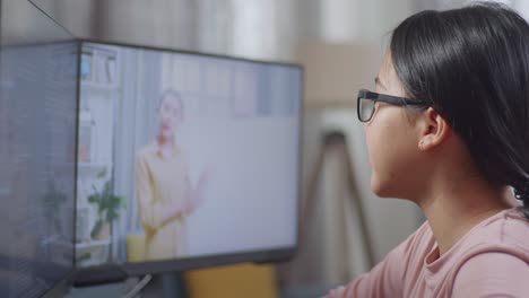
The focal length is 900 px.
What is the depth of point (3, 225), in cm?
93.9
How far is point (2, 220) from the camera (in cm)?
93.6
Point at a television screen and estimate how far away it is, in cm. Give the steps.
Location: (184, 157)
Edges: (78, 159), (297, 152)
Span in the image = √((297 − 78)² + (159 − 152)²) = 219 px
True span ≈ 31.7 cm
Depth = focal length × true span / span in the image = 900 × 31.7 / 219 = 130.3 cm
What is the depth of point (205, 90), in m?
1.329
